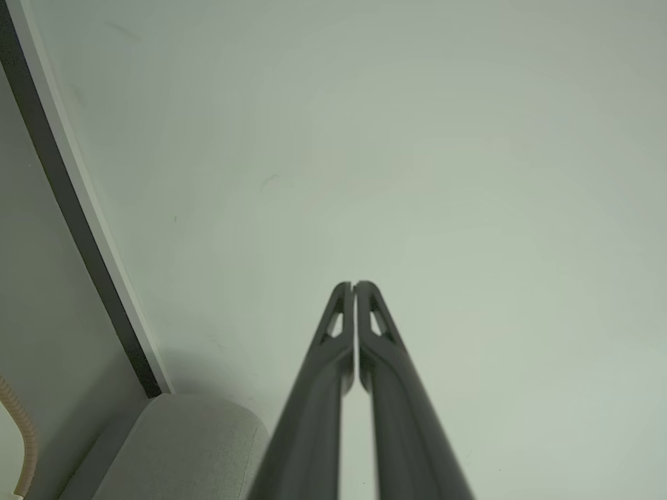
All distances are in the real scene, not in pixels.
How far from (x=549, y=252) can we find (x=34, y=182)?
34.76 inches

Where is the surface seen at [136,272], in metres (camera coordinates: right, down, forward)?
(-0.380, 0.044, 0.663)

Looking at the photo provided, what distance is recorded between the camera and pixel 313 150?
21.11 inches

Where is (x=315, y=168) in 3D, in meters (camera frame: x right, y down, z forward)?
(-0.029, -0.130, 0.550)

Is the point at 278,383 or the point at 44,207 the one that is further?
the point at 278,383

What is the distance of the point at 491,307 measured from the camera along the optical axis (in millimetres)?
668

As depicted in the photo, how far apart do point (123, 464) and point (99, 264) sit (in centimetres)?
36.0

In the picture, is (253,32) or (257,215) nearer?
(253,32)

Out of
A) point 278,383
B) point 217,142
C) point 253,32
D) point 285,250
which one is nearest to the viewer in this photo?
point 253,32

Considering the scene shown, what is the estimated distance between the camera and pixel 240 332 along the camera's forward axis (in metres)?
0.723

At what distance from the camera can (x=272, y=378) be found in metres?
0.789

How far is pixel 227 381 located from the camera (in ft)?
2.626

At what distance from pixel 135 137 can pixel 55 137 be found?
4.85 inches

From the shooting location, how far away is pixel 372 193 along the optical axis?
1.852 feet

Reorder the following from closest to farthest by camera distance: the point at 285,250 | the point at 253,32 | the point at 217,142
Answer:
the point at 253,32, the point at 217,142, the point at 285,250

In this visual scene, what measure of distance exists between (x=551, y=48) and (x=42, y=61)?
2.334 ft

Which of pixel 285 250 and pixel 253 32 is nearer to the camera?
pixel 253 32

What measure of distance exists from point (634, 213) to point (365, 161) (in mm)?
477

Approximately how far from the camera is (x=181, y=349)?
0.757m

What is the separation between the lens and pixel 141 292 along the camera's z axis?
686 millimetres

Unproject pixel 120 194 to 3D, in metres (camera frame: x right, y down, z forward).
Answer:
(-0.361, -0.094, 0.586)

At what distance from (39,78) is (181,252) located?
323mm

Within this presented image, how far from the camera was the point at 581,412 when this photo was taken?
2.646ft
